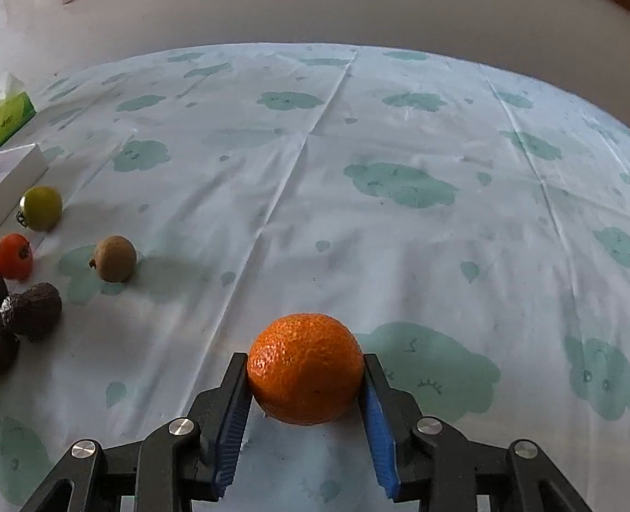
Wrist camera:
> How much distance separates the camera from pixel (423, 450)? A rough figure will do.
7 cm
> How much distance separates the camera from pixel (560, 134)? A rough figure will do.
27 cm
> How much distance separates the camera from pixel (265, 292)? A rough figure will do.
15 cm
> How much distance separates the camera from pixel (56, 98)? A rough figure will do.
44 cm
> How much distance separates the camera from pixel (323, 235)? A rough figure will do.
18 cm
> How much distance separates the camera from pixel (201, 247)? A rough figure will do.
17 cm
